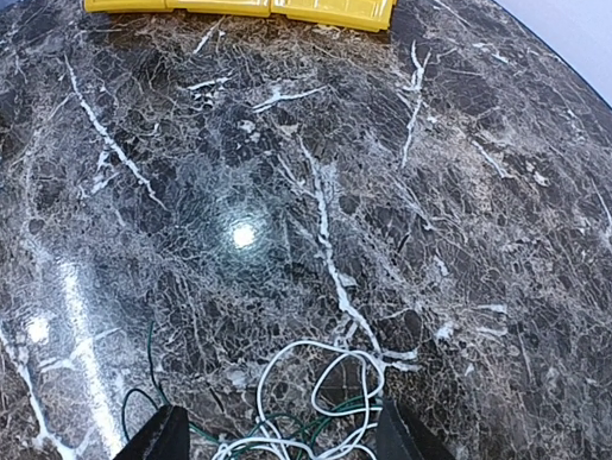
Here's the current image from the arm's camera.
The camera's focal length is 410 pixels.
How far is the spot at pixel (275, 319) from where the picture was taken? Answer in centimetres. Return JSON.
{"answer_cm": 25.9}
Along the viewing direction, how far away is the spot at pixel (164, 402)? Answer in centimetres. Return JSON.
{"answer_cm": 23.3}
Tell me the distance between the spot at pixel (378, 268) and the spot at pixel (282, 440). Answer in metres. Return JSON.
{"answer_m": 0.129}
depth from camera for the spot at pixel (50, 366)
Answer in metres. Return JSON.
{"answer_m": 0.238}
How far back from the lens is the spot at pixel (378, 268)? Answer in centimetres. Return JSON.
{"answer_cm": 27.5}
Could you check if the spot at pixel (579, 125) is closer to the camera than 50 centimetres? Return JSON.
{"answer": true}
